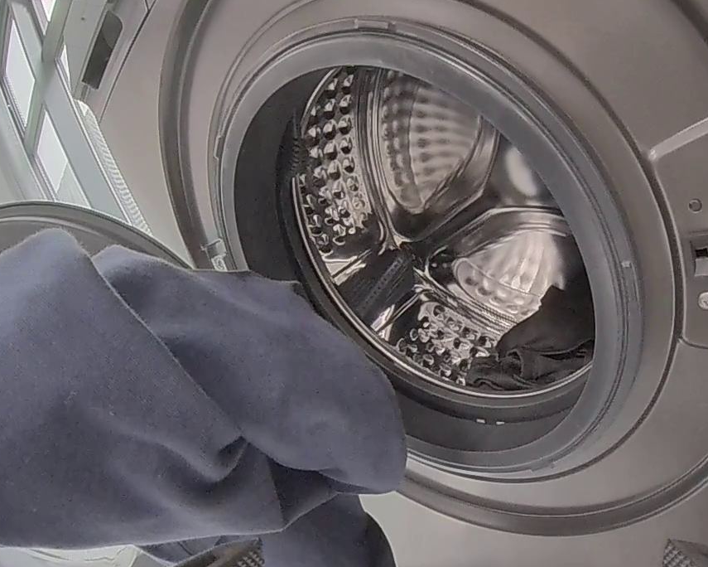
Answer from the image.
For the spot at pixel (541, 349) and the spot at pixel (574, 482), which is farther from the camera? Answer: spot at pixel (541, 349)
Which one is more distant from the lens: the spot at pixel (330, 478) or the spot at pixel (557, 320)? Answer: spot at pixel (557, 320)
Find the depth of the spot at pixel (467, 227). (Unit: millimeters) Answer: 565
